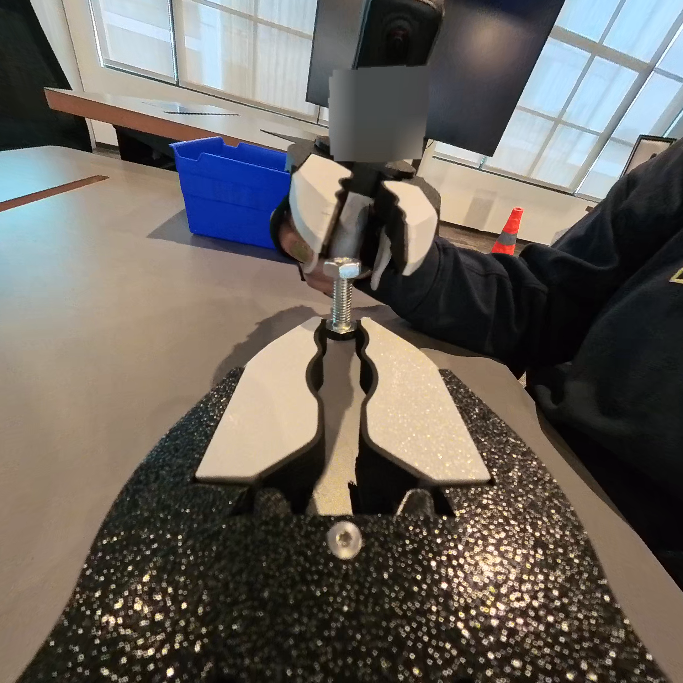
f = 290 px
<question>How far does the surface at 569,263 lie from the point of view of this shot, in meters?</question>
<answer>0.283 meters</answer>
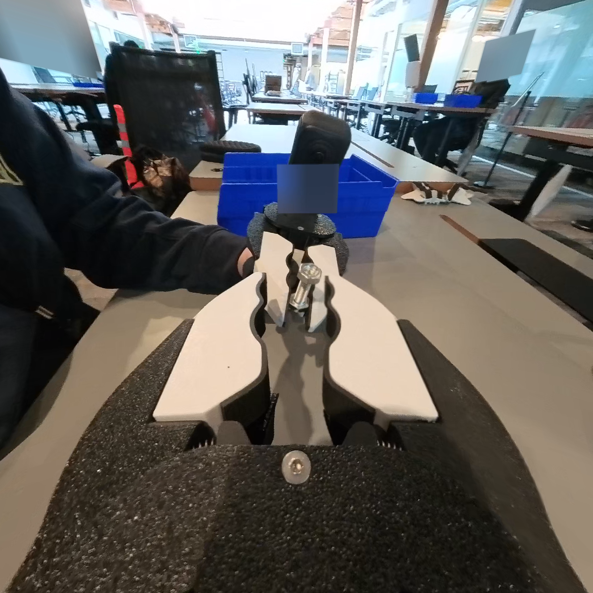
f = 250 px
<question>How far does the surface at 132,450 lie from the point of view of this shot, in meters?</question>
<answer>0.055 meters</answer>
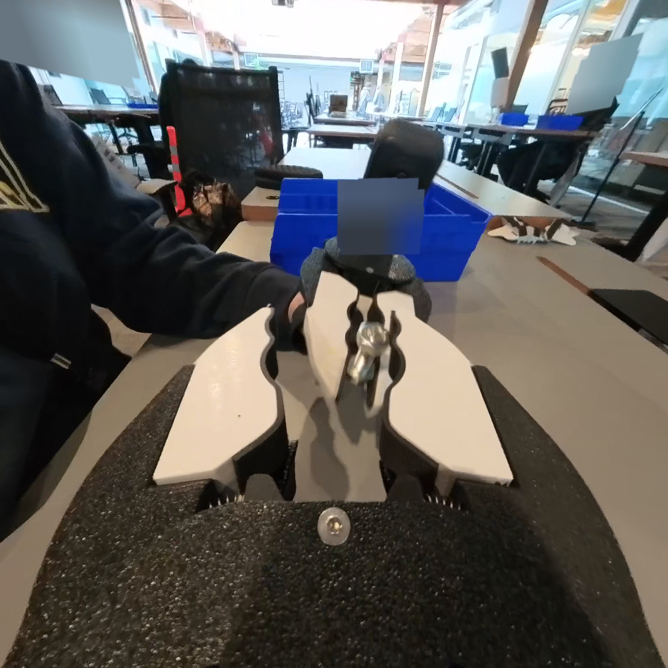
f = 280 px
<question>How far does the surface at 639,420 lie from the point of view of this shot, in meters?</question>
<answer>0.244 meters</answer>
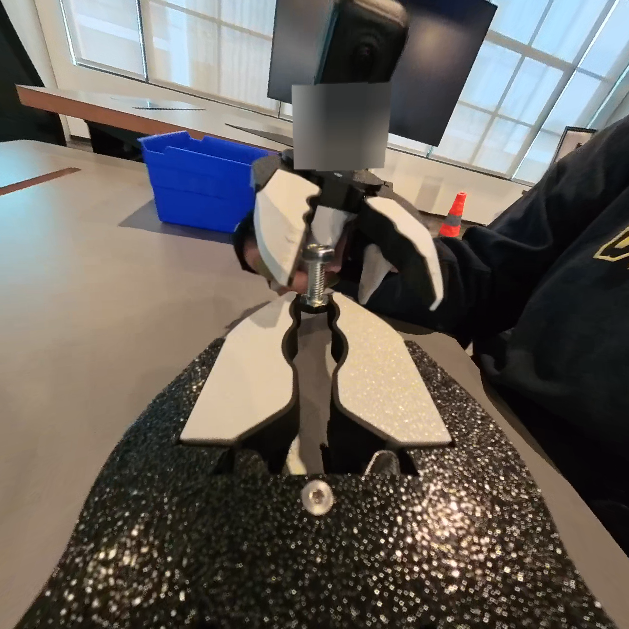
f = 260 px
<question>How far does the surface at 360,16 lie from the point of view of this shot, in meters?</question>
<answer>0.137 meters</answer>
